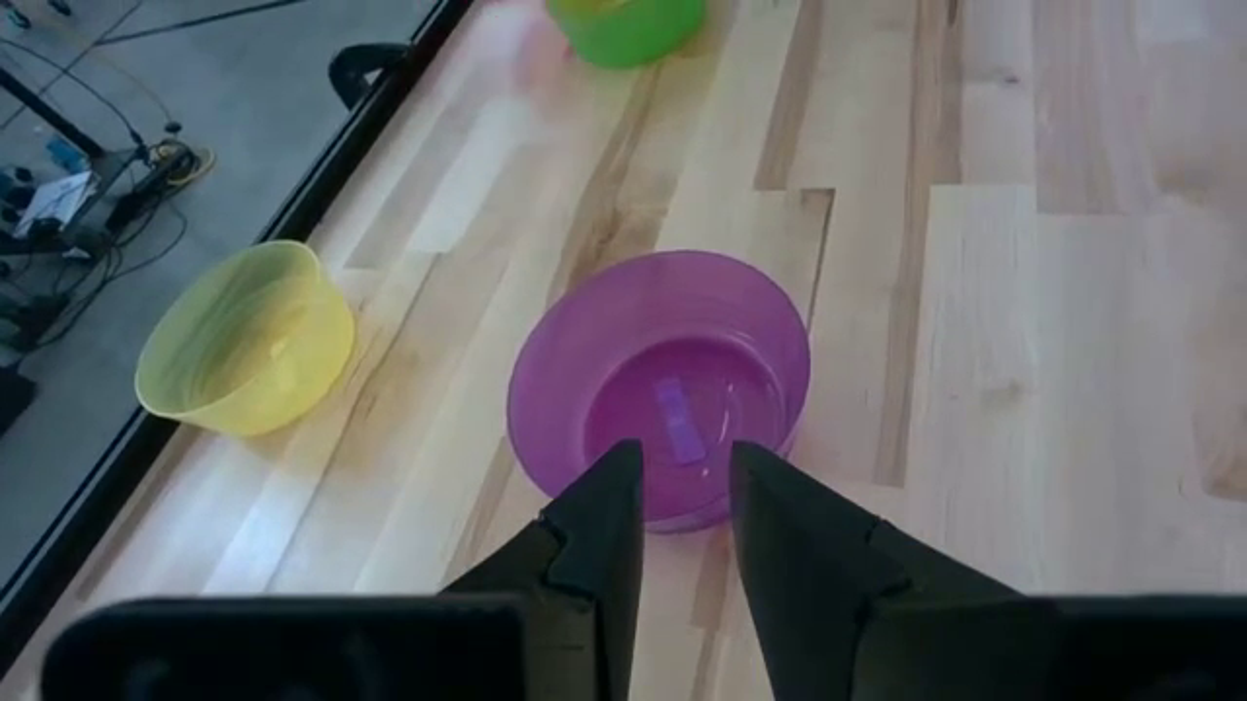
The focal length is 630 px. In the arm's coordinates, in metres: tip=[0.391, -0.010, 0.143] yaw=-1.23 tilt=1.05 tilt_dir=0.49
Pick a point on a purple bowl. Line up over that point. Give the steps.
Purple bowl: at (659, 378)
Spot straight below the gripper: (769, 665)
Gap right in the picture ≈ -0.033 m
Gap up in the picture ≈ 0.123 m
Picture right, in the arm's axes = (cos(yaw), sin(yaw)) = (cos(-1.23), sin(-1.23)) = (0.334, -0.942)
Picture up, in the arm's axes = (-sin(yaw), cos(yaw)) = (0.942, 0.334)
Move = gap right * picture right + gap up * picture up = -0.033 * (0.334, -0.942) + 0.123 * (0.942, 0.334) = (0.105, 0.072) m
New position = tip + move = (0.391, -0.010) + (0.105, 0.072) = (0.496, 0.062) m
Distance to move = sqrt(0.105^2 + 0.072^2) = 0.127 m
Already lined up (within 0.02 m)? 0.127 >= 0.02, so no
